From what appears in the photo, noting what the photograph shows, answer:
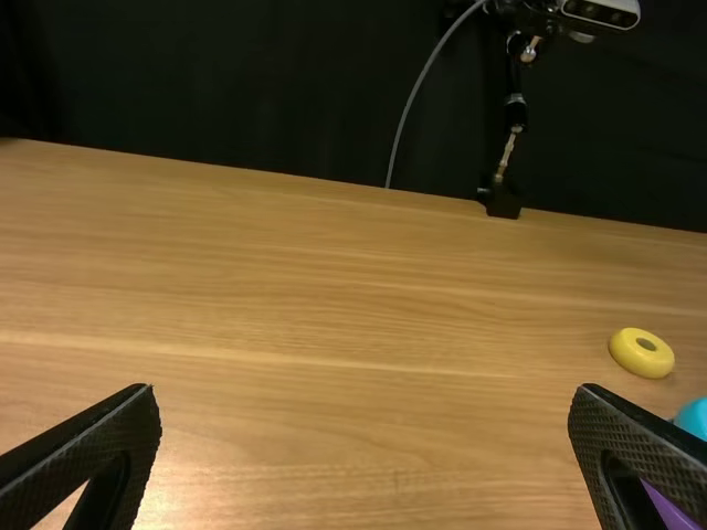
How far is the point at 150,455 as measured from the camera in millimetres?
79

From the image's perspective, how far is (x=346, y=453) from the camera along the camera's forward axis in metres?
0.25

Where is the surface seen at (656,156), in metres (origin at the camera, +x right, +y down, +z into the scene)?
(0.499, -0.178, 0.712)

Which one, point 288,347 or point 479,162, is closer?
point 288,347

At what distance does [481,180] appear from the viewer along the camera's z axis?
2.101 feet

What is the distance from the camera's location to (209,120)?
2.125 feet

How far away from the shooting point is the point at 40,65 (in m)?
0.60

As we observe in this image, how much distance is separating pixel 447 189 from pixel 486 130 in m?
0.11

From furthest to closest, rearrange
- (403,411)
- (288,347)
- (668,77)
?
(668,77)
(288,347)
(403,411)

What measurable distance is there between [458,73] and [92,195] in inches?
19.90

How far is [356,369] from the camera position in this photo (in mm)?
314

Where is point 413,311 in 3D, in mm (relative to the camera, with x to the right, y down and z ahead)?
(50, 43, 383)

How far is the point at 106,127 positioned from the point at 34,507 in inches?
28.44

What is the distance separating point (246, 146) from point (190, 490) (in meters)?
0.55

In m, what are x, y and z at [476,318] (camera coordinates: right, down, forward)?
(0.108, 0.050, 0.391)

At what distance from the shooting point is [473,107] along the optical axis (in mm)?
649

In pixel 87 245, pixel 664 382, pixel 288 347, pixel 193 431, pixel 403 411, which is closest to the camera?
pixel 193 431

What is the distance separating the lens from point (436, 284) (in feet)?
1.41

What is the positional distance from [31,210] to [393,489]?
16.53 inches

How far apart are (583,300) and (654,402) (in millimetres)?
134

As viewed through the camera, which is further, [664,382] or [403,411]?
[664,382]

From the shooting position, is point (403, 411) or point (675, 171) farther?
point (675, 171)

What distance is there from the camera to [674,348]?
403mm
